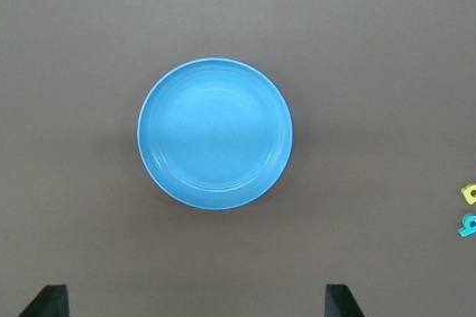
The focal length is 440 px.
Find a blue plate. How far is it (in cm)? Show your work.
Pixel: (216, 121)
Endpoints: (138, 133), (292, 133)
Apparent span = 292 − 138 = 154 px
Physical span ≈ 19.6 cm
Distance = focal length × physical span ÷ apparent span = 440 × 19.6 ÷ 154 = 56.0 cm
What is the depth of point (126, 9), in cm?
54.7
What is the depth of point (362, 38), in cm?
55.4
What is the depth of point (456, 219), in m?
0.600
